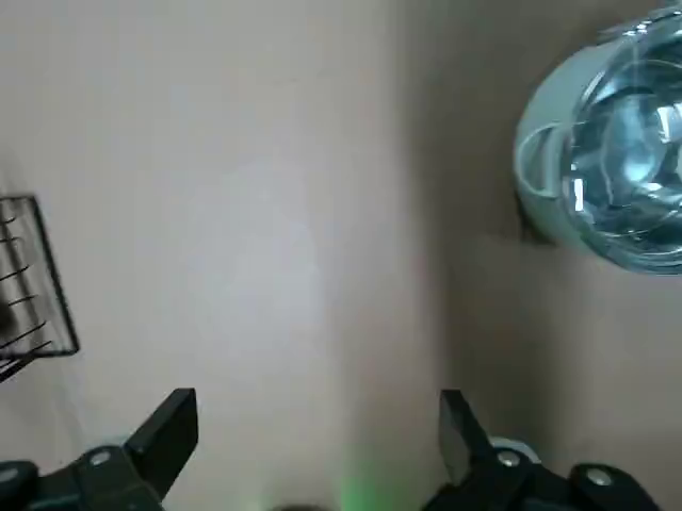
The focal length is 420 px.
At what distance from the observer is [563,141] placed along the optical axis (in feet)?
1.273

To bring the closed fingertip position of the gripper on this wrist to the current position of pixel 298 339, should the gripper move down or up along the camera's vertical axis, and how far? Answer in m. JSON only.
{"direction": "down", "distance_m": 0.059}

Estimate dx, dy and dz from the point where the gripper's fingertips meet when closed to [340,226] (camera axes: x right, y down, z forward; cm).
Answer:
(0.5, -9.7, 38.7)

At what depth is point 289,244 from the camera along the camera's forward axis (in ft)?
1.804

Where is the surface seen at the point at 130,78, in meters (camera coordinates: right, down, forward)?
(-0.258, -0.223, 0.497)

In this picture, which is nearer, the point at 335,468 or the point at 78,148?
the point at 78,148

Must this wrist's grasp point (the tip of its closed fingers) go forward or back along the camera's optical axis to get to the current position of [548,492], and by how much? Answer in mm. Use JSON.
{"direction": "back", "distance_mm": 64}

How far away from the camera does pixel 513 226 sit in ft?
1.769

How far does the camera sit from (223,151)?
0.519 meters

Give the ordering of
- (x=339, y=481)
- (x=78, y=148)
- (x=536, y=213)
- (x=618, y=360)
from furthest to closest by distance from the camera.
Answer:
(x=339, y=481) → (x=618, y=360) → (x=78, y=148) → (x=536, y=213)

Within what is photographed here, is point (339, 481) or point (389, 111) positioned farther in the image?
point (339, 481)

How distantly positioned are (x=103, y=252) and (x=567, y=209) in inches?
22.28

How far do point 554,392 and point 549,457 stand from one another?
11.5 cm

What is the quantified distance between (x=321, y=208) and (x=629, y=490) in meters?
0.474

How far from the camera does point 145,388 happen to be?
24.06 inches

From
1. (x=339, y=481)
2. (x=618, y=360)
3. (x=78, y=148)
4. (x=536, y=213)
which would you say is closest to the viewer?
(x=536, y=213)

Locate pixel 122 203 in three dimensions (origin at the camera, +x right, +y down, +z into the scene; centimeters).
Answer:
(-28.9, -7.5, 53.8)

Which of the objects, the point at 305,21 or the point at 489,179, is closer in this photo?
the point at 305,21

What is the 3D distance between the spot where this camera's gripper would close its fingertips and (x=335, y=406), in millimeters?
487

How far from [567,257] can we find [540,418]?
9.89 inches

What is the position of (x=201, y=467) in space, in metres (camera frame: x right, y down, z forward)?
(-0.222, 0.327, 0.648)

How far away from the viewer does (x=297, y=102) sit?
50.3cm

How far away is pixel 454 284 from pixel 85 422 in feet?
1.938

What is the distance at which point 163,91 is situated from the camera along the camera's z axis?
19.72 inches

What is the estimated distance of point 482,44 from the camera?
19.03 inches

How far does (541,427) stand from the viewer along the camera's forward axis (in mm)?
619

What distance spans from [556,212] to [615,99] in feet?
0.503
